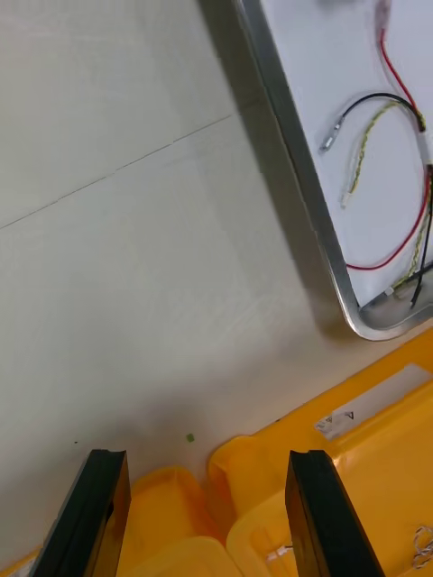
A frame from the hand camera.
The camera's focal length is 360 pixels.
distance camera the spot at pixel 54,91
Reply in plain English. I'd estimate 7.0 inches.
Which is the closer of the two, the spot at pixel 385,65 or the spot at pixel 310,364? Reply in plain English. The spot at pixel 385,65 is closer.
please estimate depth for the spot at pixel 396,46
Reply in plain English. It's about 8.8 inches away.
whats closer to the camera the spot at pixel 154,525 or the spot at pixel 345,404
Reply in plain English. It's the spot at pixel 154,525.
